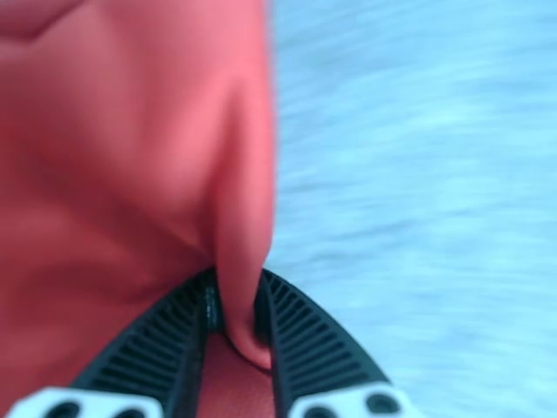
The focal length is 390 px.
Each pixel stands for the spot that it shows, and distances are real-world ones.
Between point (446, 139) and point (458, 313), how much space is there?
6.0 cm

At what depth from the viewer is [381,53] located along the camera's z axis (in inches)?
4.67

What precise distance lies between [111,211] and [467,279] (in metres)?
0.119

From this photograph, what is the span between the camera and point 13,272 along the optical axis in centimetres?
12.9

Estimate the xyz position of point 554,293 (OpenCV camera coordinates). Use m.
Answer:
(0.095, 0.030, 0.133)

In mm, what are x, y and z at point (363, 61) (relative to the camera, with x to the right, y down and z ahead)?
(27, -43, 119)

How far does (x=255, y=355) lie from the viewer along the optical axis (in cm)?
12.4

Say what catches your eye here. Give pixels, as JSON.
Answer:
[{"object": "red shirt", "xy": [112, 174]}]

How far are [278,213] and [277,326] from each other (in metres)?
0.043

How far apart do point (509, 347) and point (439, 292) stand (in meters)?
0.033

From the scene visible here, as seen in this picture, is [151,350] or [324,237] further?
[324,237]

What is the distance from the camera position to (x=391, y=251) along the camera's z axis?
0.133m

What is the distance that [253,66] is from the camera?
0.116 meters

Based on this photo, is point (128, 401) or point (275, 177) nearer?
point (128, 401)

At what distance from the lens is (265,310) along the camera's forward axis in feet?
0.360

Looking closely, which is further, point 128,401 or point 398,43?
point 398,43

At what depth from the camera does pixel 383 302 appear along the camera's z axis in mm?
138

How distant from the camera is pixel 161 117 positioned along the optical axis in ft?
0.390
